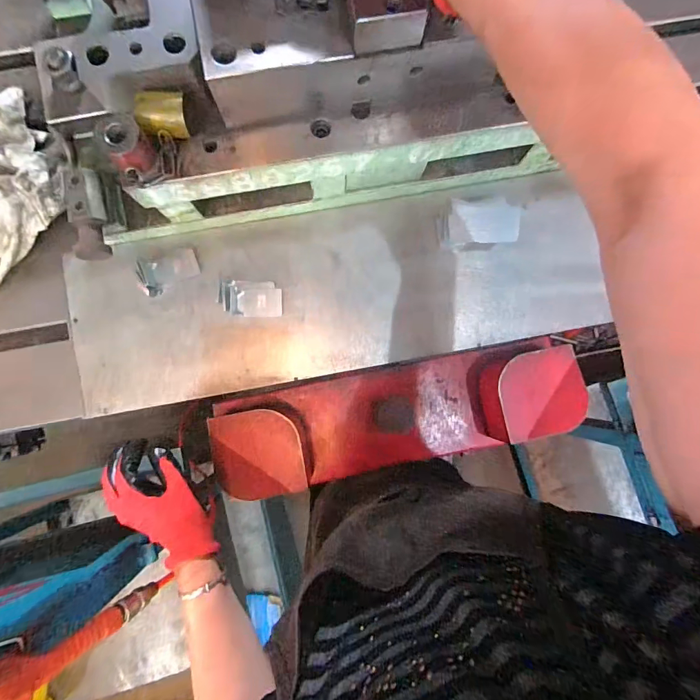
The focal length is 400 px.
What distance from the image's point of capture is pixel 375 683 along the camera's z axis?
0.701 ft

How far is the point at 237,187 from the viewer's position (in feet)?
1.433

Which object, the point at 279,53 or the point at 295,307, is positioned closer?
the point at 279,53

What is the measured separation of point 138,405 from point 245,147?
34.7 cm

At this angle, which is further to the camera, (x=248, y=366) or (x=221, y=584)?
(x=248, y=366)

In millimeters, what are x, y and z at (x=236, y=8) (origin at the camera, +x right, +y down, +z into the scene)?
(-98, -295, 343)

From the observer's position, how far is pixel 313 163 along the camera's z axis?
0.425 metres

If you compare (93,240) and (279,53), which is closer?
(279,53)

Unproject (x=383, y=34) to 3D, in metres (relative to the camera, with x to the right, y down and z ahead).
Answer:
(0.028, -0.267, 0.336)

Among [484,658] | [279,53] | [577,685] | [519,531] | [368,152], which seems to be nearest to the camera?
[577,685]

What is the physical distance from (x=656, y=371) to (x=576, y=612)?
125mm

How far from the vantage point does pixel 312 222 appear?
0.562 meters

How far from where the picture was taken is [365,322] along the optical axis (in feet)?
1.754

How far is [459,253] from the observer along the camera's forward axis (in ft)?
1.793

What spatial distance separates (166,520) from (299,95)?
1.514 ft

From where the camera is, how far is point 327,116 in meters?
0.415

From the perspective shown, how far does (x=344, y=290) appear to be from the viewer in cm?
53.8

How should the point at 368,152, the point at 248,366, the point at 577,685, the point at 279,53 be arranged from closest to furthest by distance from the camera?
1. the point at 577,685
2. the point at 279,53
3. the point at 368,152
4. the point at 248,366

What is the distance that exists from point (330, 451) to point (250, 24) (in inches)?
20.70

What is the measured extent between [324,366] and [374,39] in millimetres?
349

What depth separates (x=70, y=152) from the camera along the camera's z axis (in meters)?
0.500

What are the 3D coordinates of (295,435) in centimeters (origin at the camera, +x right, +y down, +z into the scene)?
(-7.5, 11.8, 54.7)

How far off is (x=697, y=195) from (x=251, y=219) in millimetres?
450
